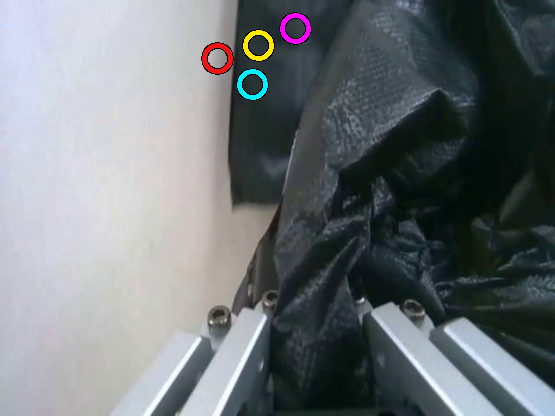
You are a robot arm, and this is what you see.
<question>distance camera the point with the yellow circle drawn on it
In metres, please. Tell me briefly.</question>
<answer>About 0.278 m.</answer>
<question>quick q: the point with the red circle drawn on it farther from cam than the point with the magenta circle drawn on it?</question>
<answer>Yes</answer>
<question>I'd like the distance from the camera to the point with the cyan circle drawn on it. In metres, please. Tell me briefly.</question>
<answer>Around 0.287 m.</answer>
